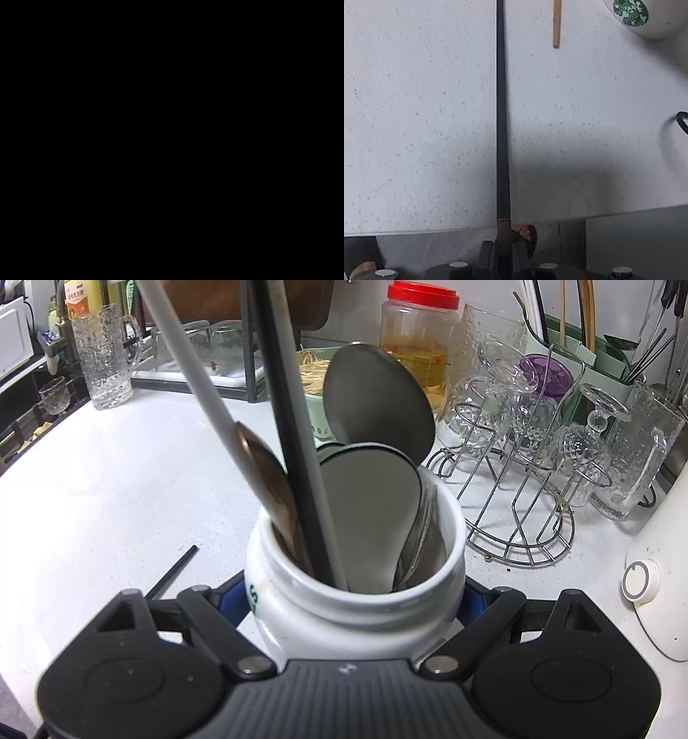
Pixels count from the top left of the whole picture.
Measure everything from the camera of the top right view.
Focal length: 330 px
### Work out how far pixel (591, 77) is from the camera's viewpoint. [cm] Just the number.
23.5

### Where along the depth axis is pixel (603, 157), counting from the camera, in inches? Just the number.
8.7

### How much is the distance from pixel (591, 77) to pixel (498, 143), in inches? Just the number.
3.5

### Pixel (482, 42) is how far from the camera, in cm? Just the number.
21.1

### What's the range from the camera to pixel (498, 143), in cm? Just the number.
19.4

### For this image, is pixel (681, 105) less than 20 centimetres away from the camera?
no

